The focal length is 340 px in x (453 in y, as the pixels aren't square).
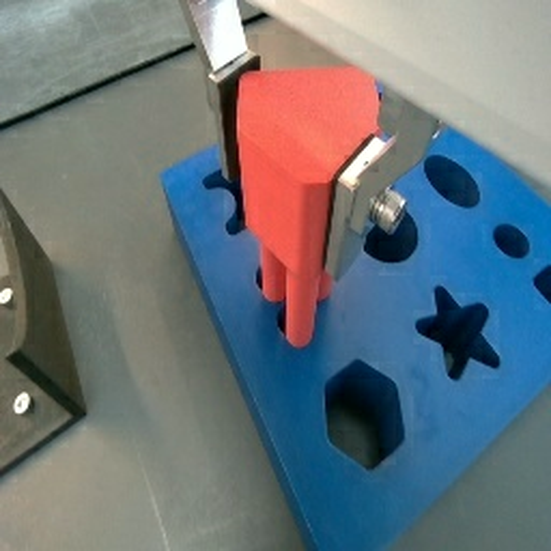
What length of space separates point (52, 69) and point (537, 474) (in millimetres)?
515

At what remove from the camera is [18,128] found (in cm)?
36.5

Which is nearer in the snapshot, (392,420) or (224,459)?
(392,420)

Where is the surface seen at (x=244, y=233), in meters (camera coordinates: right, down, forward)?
(-0.017, -0.021, 0.226)

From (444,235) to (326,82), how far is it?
0.136 metres

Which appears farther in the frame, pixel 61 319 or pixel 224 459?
pixel 61 319

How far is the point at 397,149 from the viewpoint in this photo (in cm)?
10.1

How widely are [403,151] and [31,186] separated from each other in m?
0.354

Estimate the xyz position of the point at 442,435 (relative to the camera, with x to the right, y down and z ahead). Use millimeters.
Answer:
(86, 60, 166)

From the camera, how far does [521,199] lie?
23.5cm

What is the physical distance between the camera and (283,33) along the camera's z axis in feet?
1.441

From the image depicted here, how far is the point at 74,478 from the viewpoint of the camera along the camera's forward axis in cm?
20.7

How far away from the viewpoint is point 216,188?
26.0 cm

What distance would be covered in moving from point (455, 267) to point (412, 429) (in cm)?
8.8

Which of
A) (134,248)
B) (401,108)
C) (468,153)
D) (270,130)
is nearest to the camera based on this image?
(401,108)

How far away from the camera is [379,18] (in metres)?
0.070

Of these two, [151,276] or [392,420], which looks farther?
[151,276]

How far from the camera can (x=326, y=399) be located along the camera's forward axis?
0.195m

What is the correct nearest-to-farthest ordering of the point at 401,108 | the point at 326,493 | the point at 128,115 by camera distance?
the point at 401,108, the point at 326,493, the point at 128,115

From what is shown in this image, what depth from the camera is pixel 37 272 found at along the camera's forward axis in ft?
0.780

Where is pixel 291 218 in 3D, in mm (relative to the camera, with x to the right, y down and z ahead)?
(8, -16, 124)

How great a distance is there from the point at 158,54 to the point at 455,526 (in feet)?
1.488

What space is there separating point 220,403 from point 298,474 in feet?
0.268
